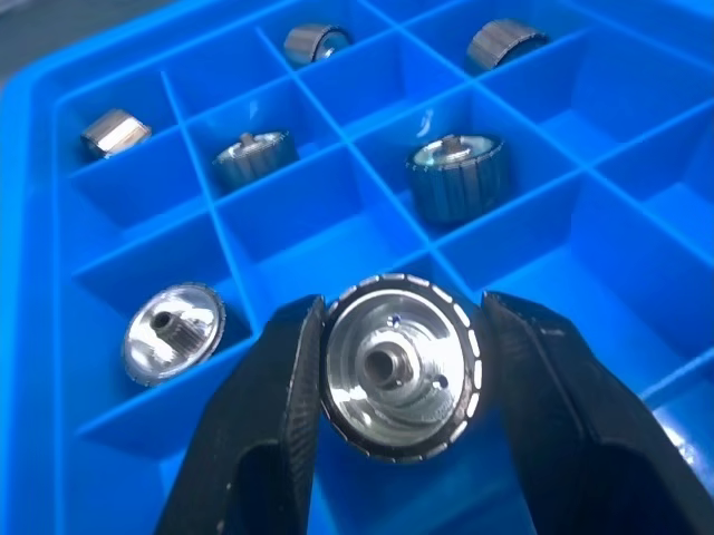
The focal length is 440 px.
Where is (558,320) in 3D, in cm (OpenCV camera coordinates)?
(3.8, 0.9, 8.1)

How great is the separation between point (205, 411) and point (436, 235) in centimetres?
10.8

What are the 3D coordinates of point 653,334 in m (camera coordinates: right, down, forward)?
(0.084, 0.018, 0.121)

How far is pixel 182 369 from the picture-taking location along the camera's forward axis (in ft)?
0.393

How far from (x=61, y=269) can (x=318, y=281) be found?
0.081 metres

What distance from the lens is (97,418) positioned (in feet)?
0.334

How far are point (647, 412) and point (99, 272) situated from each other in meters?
0.147

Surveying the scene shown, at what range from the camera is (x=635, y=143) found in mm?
122

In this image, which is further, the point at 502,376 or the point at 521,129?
the point at 521,129

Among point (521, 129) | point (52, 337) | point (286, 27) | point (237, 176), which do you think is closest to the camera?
point (52, 337)

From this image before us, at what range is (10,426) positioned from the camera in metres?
0.090

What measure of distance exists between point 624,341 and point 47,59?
0.256m

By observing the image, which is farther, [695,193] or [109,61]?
[109,61]

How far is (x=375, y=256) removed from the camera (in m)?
0.158

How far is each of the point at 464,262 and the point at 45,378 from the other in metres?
0.114

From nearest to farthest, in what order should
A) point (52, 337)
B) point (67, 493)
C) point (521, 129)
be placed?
point (67, 493)
point (52, 337)
point (521, 129)

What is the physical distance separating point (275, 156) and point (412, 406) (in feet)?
0.376

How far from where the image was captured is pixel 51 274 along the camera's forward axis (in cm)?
13.0

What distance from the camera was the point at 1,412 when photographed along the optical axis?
92 mm

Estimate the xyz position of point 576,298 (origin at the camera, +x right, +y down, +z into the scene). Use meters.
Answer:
(0.068, 0.008, 0.132)

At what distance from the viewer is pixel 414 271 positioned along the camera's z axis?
11.7 cm

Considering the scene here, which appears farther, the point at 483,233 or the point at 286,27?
the point at 286,27

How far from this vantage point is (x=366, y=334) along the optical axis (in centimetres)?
10.2
